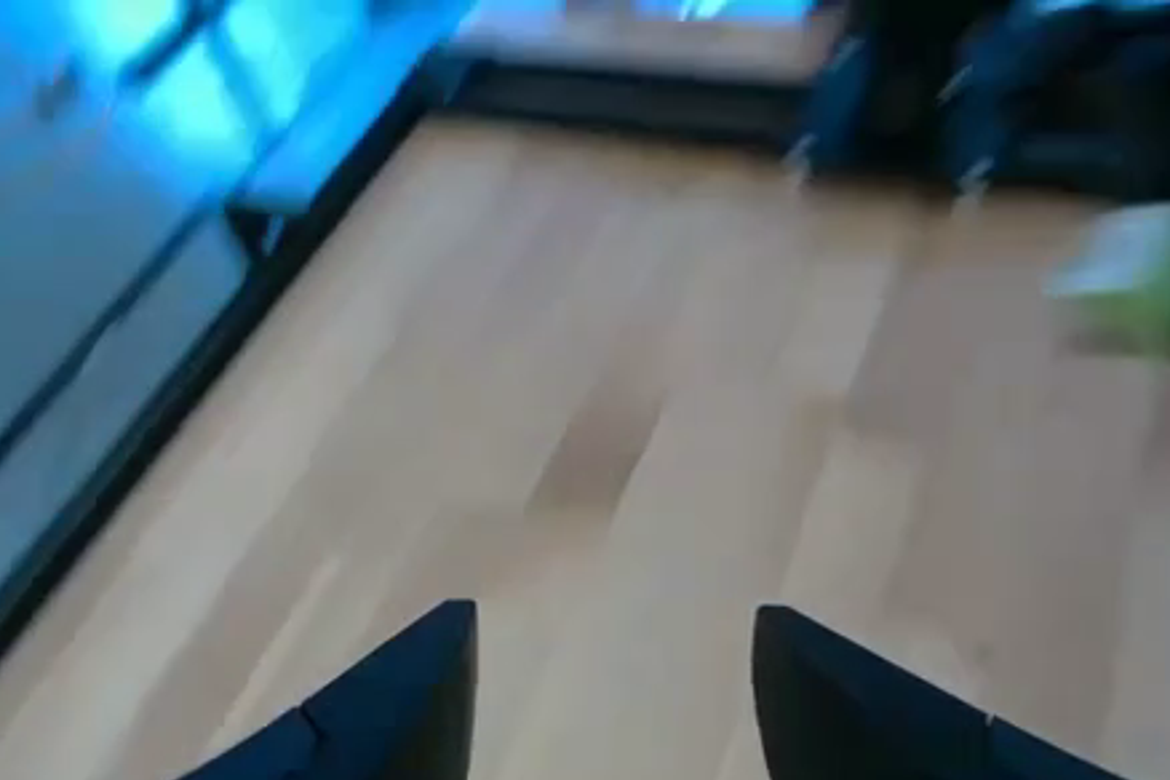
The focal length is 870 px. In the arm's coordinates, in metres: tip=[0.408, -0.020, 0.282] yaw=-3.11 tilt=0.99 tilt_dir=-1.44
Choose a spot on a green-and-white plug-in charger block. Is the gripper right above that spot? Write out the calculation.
Green-and-white plug-in charger block: at (1144, 279)
Where the gripper would land: below the picture
Gap right in the picture ≈ 0.133 m
Gap up in the picture ≈ 0.118 m
Picture right, in the arm's axes = (cos(yaw), sin(yaw)) = (cos(-3.11), sin(-3.11)) = (-1.000, -0.032)
Picture up, in the arm's axes = (-sin(yaw), cos(yaw)) = (0.032, -1.000)
Move = gap right × picture right + gap up × picture up = 0.133 × (-1.000, -0.032) + 0.118 × (0.032, -1.000) = (-0.129, -0.122) m
Goal = tip + move = (0.408, -0.020) + (-0.129, -0.122) = (0.279, -0.142) m
Distance to move = √((-0.129)² + (-0.122)²) = 0.178 m
Lined up (within 0.02 m)? 0.178 ≥ 0.02, so no
